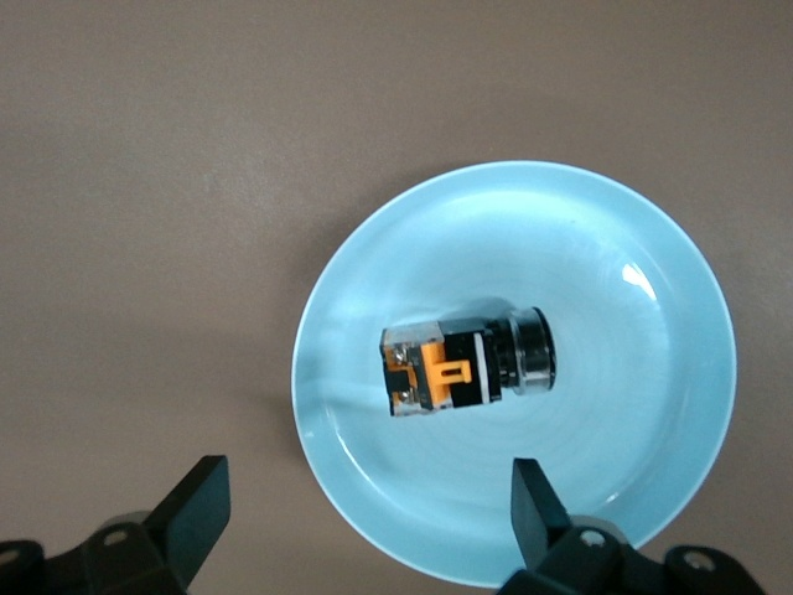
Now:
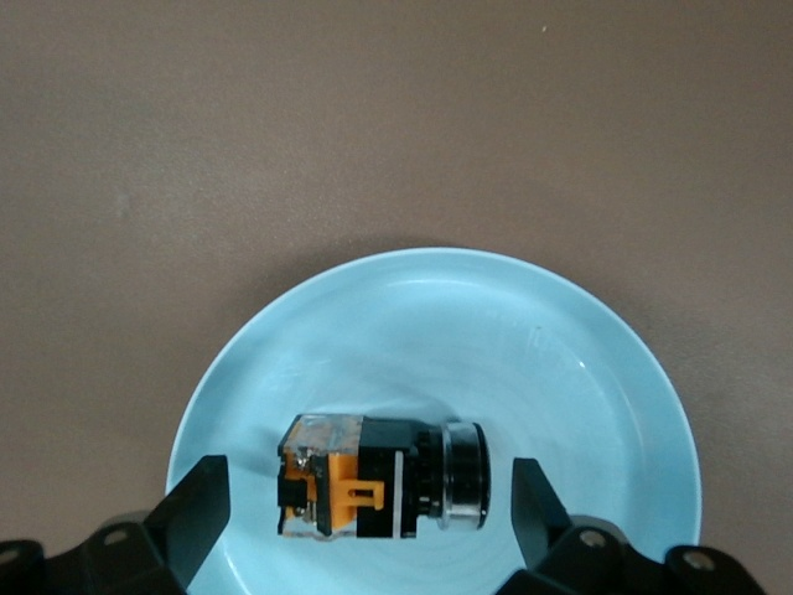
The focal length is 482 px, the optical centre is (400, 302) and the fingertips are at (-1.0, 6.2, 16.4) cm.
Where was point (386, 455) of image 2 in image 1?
[467, 338]
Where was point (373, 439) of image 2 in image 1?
[452, 329]
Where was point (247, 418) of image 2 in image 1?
[344, 341]
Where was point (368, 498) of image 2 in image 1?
[458, 375]
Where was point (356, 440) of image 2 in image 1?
[438, 333]
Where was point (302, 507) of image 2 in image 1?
[407, 392]
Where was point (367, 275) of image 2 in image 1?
[420, 202]
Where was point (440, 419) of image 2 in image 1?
[503, 311]
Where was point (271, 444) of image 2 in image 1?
[367, 357]
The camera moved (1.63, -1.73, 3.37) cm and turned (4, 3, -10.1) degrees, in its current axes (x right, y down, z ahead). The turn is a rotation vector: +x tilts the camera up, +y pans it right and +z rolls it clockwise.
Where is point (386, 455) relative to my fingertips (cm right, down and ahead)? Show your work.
Same point in image 1: (467, 338)
Lens distortion: small
Without the rotation = (467, 338) rotated by (-4, -3, 10.1) degrees = (432, 381)
Parallax in y = 381 − 455 = -74 px
Pixels from centre = 381 − 302 = 79 px
Depth = (focal length × move down − pixels from centre × move ahead) / parallax = (482 × (-1.73) − 79 × 3.37) / (-74) = (-833.86 − 266.23) / (-74) = -1100.09 / (-74) = 14.9 cm
Right of the camera = (x − centre x) × depth / focal length = (386 − 400) × 14.9 / 482 = -0.4 cm
Down from the camera = (y − centre y) × depth / focal length = (455 − 302) × 14.9 / 482 = 4.7 cm
Offset = (right, down, depth) − fingertips = (-0.4, 4.7, 14.9) − (-1.0, 6.2, 16.4) = (0.6, -1.5, -1.5) cm
Between the fingers? maybe
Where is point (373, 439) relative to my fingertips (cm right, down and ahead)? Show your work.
Same point in image 1: (452, 329)
Lens distortion: small
Without the rotation = (452, 329) rotated by (-4, -3, 10.1) degrees = (418, 369)
Parallax in y = 369 − 439 = -70 px
Pixels from centre = 369 − 302 = 67 px
Depth = (focal length × move down − pixels from centre × move ahead) / parallax = (482 × (-1.73) − 67 × 3.37) / (-70) = (-833.86 − 225.79) / (-70) = -1059.65 / (-70) = 15.1 cm
Right of the camera = (x − centre x) × depth / focal length = (373 − 400) × 15.1 / 482 = -0.8 cm
Down from the camera = (y − centre y) × depth / focal length = (439 − 302) × 15.1 / 482 = 4.3 cm
Offset = (right, down, depth) − fingertips = (-0.8, 4.3, 15.1) − (-1.0, 6.2, 16.4) = (0.2, -1.9, -1.3) cm
Between the fingers? no
